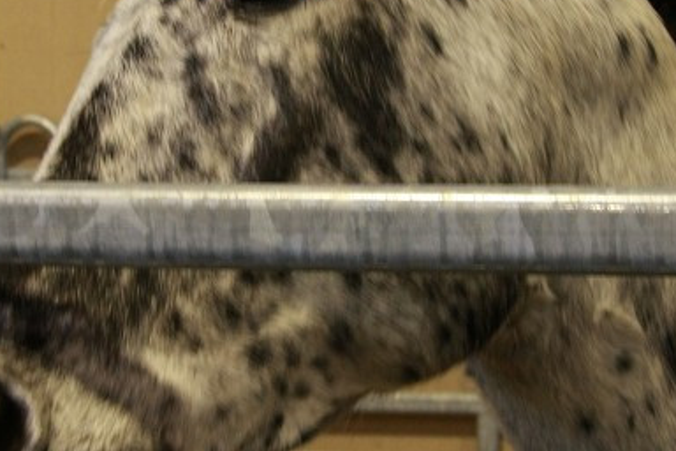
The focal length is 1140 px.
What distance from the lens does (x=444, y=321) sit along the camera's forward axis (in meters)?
0.85

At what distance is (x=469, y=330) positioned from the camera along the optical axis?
2.80 ft

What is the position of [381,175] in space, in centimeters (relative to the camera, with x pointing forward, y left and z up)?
(84, -3, 4)

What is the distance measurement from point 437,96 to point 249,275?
20 centimetres

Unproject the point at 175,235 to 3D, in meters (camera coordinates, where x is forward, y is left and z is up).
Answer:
(0.58, 0.08, 0.00)

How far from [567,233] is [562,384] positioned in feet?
1.22

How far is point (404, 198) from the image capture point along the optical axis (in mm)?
568

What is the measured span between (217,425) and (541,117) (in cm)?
34

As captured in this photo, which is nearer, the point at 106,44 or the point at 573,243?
the point at 573,243

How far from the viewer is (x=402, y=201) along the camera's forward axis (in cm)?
57

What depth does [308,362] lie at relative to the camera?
835 mm

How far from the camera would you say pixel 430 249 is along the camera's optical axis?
56cm

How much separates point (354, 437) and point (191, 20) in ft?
6.64

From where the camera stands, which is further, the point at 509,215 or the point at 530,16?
the point at 530,16

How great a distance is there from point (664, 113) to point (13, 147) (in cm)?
217

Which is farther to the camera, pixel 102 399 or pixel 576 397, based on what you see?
pixel 576 397

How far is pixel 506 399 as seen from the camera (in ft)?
3.15

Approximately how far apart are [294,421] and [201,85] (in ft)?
0.84

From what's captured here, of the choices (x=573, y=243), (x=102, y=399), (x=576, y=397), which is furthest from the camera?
(x=576, y=397)

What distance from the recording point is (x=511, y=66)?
89cm

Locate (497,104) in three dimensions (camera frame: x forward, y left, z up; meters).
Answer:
(0.87, -0.12, 0.09)

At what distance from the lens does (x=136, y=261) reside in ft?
1.92

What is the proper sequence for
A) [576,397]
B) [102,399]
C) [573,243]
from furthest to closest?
[576,397], [102,399], [573,243]
